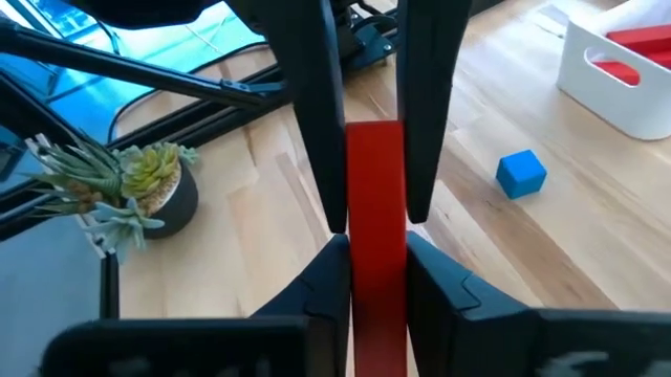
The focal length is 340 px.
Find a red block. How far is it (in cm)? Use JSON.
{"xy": [375, 177], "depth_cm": 8.7}
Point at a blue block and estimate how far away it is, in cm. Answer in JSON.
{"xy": [520, 172], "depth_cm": 30.8}
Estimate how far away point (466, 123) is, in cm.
39.2
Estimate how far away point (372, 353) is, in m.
0.093
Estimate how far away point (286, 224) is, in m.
0.369
